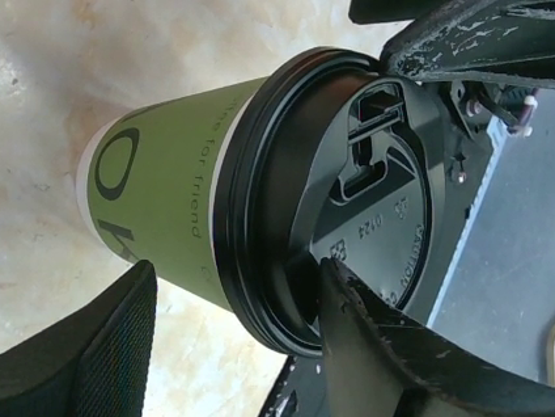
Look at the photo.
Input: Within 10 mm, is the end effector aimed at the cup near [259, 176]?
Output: No.
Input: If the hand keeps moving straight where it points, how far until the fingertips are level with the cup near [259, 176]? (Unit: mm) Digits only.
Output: 14
